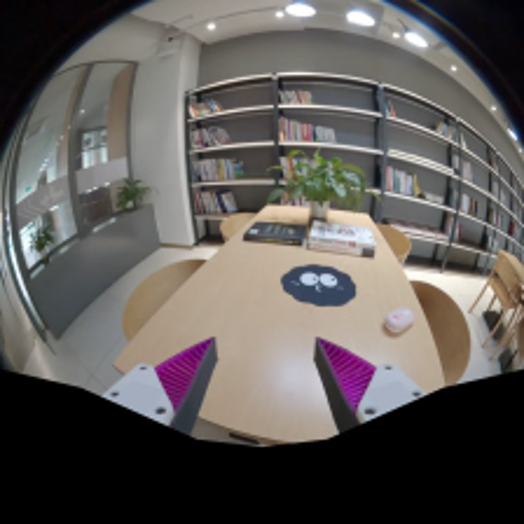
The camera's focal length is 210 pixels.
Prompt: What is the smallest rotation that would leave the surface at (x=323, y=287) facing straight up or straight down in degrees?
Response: ~2°

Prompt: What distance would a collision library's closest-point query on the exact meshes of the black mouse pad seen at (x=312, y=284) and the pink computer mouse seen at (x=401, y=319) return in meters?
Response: ~0.122 metres

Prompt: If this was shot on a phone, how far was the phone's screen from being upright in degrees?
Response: ~29°

